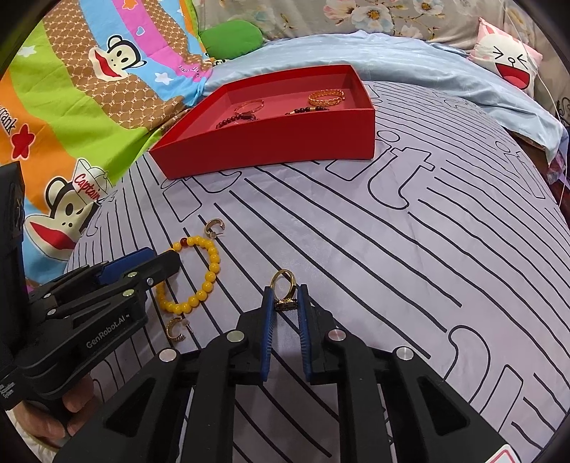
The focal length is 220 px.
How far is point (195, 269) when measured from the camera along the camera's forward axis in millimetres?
156

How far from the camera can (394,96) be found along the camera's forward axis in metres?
0.27

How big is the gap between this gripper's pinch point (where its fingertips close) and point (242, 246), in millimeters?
54

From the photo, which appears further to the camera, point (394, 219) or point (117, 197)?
point (117, 197)

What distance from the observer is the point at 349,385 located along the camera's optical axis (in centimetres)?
5.3

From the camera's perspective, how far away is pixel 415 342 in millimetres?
94

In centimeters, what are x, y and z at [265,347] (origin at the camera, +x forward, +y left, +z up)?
(7.5, 0.8, -4.0)

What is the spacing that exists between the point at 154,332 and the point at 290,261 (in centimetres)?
11.3

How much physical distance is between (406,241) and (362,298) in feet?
0.16

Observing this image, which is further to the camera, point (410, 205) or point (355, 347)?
point (410, 205)

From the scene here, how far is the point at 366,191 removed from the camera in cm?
16.2

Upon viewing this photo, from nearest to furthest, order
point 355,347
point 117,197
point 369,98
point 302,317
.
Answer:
point 355,347 < point 302,317 < point 369,98 < point 117,197

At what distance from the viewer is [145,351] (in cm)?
12.2

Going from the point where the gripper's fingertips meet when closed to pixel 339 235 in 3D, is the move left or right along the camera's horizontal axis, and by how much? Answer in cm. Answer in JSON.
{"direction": "right", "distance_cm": 3.5}

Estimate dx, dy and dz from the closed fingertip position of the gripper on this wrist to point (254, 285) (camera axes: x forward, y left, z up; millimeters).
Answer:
(9, 21, 8)

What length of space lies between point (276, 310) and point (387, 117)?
258mm

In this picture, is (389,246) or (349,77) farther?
(349,77)

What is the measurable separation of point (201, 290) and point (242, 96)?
0.37m

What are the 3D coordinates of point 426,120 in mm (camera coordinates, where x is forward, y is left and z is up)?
(211, -181, 154)

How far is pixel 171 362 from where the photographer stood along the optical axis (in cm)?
6.0

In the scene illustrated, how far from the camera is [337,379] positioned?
66 mm

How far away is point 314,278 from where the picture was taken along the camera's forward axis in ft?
0.43

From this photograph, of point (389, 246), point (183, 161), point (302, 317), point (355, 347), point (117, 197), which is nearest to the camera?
point (355, 347)

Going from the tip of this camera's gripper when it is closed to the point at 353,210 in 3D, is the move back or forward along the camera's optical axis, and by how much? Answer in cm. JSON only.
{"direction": "forward", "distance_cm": 2.5}

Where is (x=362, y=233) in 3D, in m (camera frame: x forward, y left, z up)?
(0.142, -0.051, 0.004)

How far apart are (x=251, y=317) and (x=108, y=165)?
1.476 ft

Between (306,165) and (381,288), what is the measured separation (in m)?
0.13
